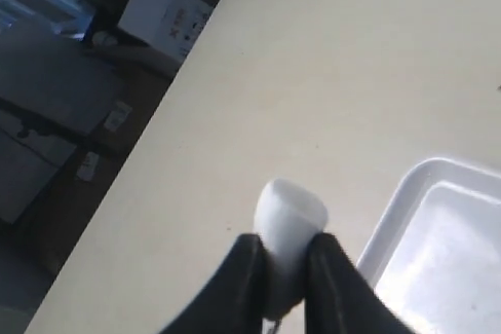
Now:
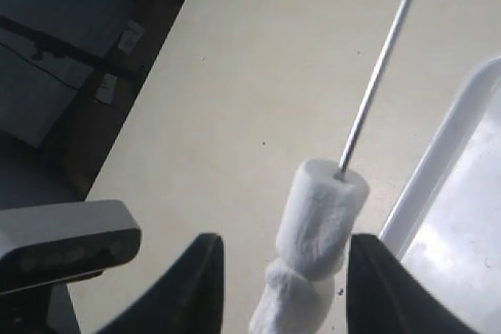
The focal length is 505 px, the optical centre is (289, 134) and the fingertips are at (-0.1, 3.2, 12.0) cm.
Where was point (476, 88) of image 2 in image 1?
[410, 187]
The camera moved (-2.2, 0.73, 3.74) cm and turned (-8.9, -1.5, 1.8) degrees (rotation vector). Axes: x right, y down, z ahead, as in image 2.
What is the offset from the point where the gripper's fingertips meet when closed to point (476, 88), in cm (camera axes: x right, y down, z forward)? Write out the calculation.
Same point in image 1: (410, 187)
Lens distortion: small
Without the rotation = (410, 187) rotated by (8.9, 1.5, -1.8) degrees = (424, 104)
Disparity in x = 424 - 476 = -52 px
Pixels from centre = 424 - 289 = 135 px
Depth = (focal length · move right - pixels from centre · move ahead) / disparity = (505 · (-2.2) - 135 · 3.74) / (-52) = (-1111 - 504.9) / (-52) = -1615.9 / (-52) = 31.1 cm
Right of the camera = (x - centre x) · depth / focal length = (476 - 289) · 31.1 / 505 = 11.5 cm
Down from the camera = (y - centre y) · depth / focal length = (88 - 134) · 31.1 / 505 = -2.8 cm
Offset = (right, down, depth) - fingertips = (11.5, -2.8, 31.1) - (-0.1, 3.2, 12.0) = (11.6, -6.0, 19.1) cm
Between the fingers? no
